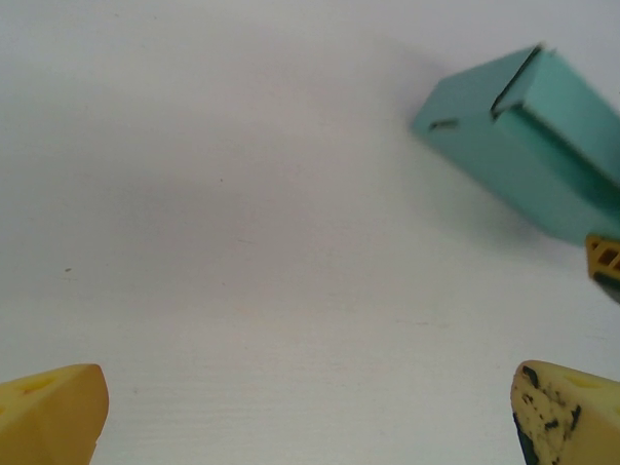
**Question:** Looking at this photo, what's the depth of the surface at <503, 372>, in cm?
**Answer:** Roughly 28.7 cm from the viewpoint.

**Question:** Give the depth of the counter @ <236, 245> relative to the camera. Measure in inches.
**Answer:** That's 8.8 in.

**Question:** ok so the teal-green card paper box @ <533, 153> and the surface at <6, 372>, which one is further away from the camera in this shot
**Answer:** My answer is the teal-green card paper box @ <533, 153>.

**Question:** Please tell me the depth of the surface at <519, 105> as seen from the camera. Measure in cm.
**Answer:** I'd estimate 20.6 cm.

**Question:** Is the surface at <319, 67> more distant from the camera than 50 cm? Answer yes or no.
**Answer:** no

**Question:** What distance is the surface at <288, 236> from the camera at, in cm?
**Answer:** 23.9 cm, roughly.

